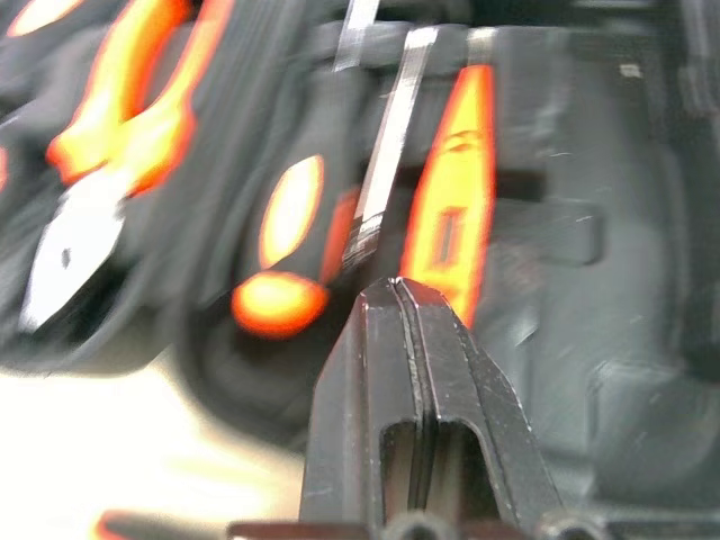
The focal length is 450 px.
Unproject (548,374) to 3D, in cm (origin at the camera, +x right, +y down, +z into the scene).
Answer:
(4.6, 2.5, 10.7)

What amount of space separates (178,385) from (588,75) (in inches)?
6.10

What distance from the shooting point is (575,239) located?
12.4 centimetres

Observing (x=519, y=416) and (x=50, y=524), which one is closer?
(x=519, y=416)

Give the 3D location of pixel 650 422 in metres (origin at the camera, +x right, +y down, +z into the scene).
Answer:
(0.066, 0.034, 0.099)

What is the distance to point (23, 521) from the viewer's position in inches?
4.25

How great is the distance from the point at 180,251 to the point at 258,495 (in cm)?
6.5

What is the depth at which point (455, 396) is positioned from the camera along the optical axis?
0.069 metres

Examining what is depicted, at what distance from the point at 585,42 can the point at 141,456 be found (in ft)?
0.608

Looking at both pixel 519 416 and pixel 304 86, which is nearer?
pixel 519 416

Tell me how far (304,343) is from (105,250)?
0.221 ft

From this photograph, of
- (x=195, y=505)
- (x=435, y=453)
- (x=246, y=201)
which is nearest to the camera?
(x=435, y=453)

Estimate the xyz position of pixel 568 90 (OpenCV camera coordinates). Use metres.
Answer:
(0.069, -0.059, 0.144)

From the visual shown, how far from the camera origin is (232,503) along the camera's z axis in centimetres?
10.3

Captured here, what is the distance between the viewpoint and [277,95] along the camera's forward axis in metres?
0.142

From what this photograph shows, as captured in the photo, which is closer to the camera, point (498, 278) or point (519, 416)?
point (519, 416)

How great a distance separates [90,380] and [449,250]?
0.099 m

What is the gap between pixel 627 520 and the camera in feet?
0.263

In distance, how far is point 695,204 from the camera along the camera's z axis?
4.53 inches

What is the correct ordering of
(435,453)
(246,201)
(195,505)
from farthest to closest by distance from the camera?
(246,201)
(195,505)
(435,453)

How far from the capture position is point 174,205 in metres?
0.126

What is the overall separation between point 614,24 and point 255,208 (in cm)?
13.5

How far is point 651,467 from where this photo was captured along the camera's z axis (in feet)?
0.306
